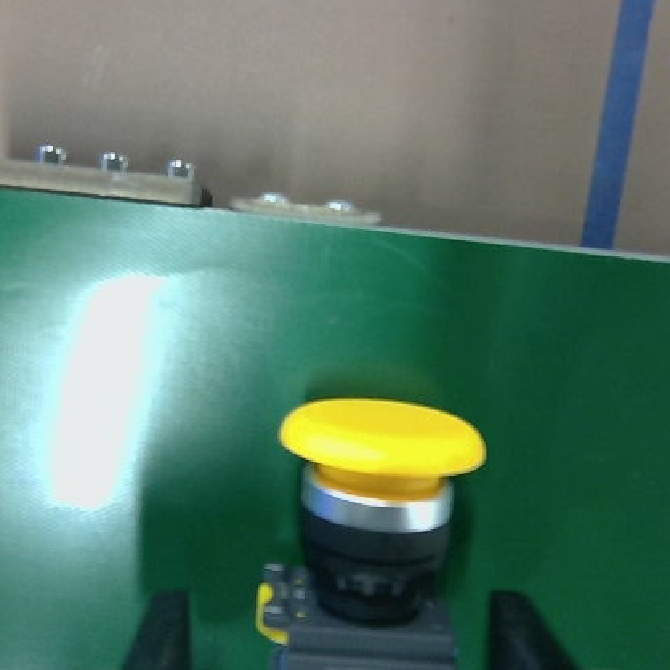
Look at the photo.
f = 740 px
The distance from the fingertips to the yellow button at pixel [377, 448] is 4.2 cm.
